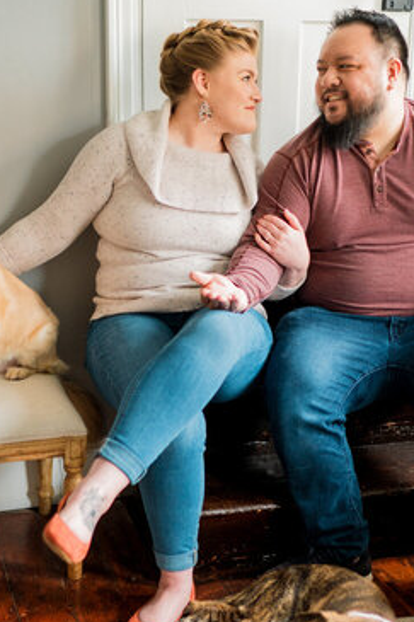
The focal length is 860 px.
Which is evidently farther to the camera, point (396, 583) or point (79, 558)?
point (396, 583)

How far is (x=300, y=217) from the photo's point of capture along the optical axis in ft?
6.99

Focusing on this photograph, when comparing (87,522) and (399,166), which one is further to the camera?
(399,166)

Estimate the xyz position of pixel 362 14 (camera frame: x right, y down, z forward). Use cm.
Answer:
(37, -70, 211)

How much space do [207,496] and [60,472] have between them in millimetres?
548

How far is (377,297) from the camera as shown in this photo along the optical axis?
2115mm

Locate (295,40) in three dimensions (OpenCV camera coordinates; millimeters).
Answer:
(240, -733, 2401)

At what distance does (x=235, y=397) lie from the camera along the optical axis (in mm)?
2031

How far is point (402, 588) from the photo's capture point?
2025 mm

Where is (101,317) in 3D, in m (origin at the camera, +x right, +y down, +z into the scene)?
(-0.26, 0.02, 2.13)

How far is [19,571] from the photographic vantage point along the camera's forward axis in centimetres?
207

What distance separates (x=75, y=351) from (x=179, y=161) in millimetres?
619

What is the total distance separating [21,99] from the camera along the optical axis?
221 centimetres

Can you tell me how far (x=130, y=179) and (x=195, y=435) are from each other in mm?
700

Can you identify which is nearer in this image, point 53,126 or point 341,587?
point 341,587

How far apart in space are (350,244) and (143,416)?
76 cm

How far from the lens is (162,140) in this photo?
2.11 meters

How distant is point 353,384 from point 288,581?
0.49 metres

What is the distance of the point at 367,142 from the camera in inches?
83.4

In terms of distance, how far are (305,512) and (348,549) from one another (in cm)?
13

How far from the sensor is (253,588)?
6.05 ft
